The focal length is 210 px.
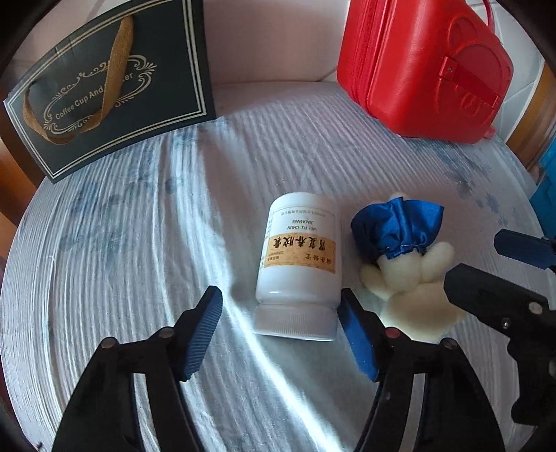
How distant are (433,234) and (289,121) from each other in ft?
0.65

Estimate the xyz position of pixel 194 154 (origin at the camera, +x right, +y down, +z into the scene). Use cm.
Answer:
(-8.3, -8.2, 19.4)

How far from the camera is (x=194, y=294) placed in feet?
0.43

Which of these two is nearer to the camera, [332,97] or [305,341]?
[305,341]

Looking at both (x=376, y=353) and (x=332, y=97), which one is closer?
(x=376, y=353)

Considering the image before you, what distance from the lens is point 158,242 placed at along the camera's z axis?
14.7cm

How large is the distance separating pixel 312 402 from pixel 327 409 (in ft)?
0.04

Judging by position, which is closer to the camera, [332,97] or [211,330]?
[211,330]

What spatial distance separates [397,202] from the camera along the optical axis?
0.12m

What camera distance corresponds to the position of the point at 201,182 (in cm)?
17.6

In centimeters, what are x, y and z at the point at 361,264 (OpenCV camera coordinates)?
(6.2, 2.1, 14.6)

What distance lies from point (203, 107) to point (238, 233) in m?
0.17

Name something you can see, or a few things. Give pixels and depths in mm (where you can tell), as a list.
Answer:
- white bottle (299, 267): 102 mm
- plush toy (406, 271): 105 mm
- bedsheet (138, 243): 146 mm
- red case (423, 66)

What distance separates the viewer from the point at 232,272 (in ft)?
0.46

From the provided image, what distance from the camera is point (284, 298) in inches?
3.90

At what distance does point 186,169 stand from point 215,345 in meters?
0.15

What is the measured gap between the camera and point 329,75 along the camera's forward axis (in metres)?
0.30

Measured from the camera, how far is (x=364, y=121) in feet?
0.79
